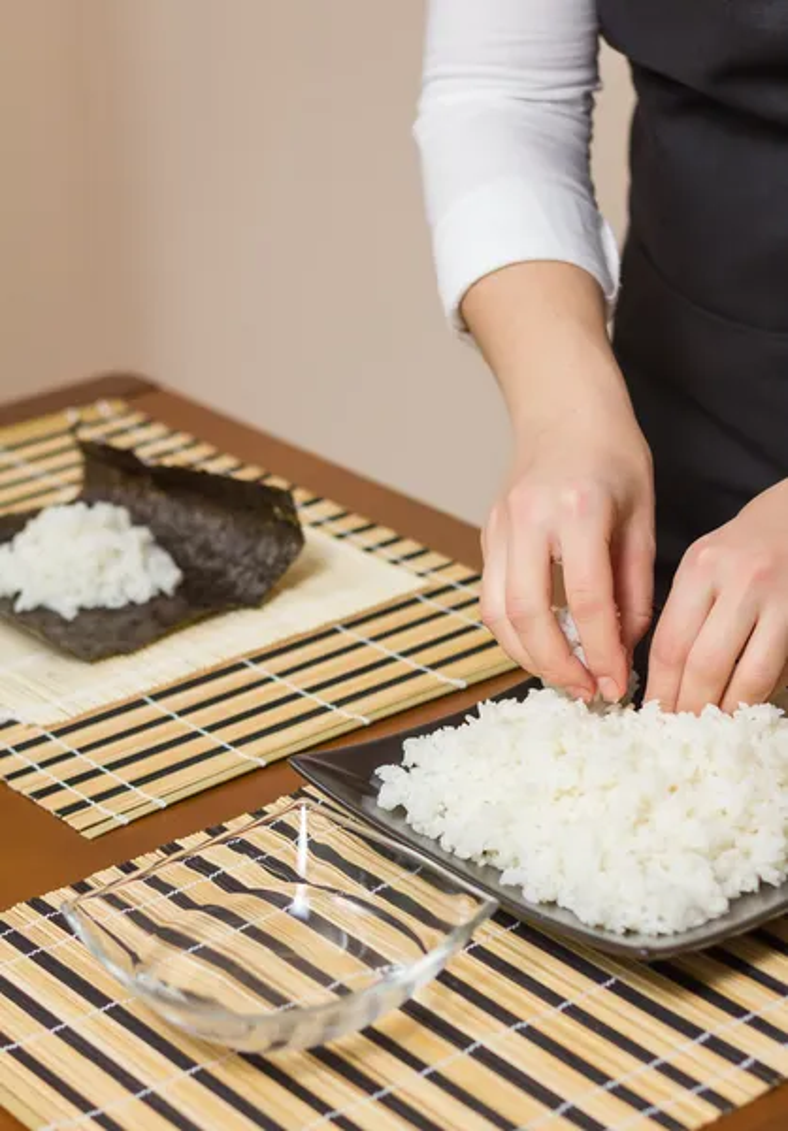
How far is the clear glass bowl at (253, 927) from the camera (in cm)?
122.7
